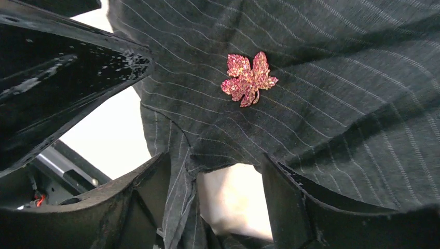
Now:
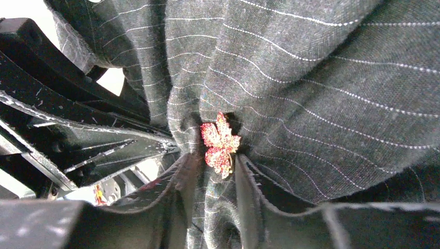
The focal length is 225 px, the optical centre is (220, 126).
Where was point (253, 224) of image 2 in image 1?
on the gripper
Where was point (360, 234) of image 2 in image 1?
on the gripper
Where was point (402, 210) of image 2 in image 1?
on the gripper
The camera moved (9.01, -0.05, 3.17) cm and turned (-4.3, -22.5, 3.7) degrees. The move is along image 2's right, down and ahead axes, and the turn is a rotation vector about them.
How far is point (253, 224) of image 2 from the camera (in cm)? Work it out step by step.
Match in image 1: it moves with the camera, so can't triangulate
Estimated depth: about 6.7 cm
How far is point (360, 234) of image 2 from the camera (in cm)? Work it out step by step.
Match in image 1: it moves with the camera, so can't triangulate
Estimated depth: about 3.1 cm
